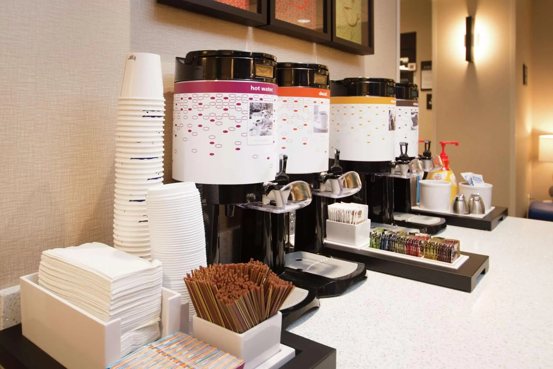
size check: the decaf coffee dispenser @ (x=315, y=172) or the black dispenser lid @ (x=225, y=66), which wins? the decaf coffee dispenser
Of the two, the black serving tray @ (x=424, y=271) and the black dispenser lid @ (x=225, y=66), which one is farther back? the black serving tray
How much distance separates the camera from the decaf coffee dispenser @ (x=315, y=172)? 5.0 ft
